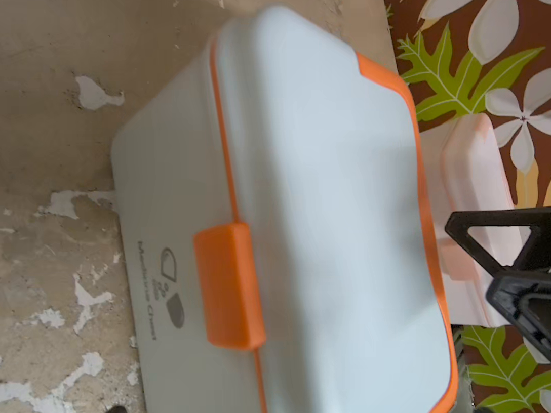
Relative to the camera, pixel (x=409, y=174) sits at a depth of 20.6 cm.
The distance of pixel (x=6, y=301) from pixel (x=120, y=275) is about 5.8 cm.
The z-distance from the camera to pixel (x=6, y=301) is 18.9 cm.
